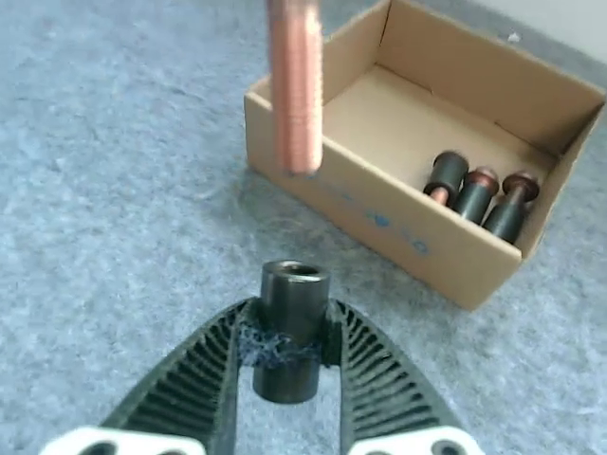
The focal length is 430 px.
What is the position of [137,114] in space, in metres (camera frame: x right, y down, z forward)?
(-0.115, -0.074, 0.278)

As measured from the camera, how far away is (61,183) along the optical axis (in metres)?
0.24

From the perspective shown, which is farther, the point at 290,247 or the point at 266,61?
the point at 266,61

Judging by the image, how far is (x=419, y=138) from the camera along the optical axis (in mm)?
289

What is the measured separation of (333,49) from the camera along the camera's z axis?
26.8 cm

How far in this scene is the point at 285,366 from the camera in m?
0.11

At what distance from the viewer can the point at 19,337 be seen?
18.6 cm

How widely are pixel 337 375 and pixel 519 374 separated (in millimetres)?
86

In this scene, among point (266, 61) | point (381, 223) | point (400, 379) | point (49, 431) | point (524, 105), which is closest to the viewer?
point (400, 379)

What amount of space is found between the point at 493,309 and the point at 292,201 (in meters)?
0.12

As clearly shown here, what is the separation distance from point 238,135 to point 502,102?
0.586ft

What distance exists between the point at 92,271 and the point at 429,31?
0.26 metres

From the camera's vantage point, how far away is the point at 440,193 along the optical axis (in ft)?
0.75

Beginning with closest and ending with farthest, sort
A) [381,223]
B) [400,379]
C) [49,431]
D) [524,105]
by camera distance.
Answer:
[400,379]
[49,431]
[381,223]
[524,105]

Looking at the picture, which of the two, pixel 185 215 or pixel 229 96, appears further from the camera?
pixel 229 96

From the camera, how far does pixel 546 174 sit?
28.0 centimetres

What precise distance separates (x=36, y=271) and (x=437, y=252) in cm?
19.2

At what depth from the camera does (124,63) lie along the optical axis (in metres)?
0.31

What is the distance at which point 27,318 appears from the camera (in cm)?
19.1

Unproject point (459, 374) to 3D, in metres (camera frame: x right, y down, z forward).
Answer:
(0.066, 0.068, 0.196)

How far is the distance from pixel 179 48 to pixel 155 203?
0.15 meters

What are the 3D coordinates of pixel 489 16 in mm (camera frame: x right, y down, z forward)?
(164, -198, 402)

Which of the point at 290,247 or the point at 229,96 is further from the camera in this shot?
the point at 229,96
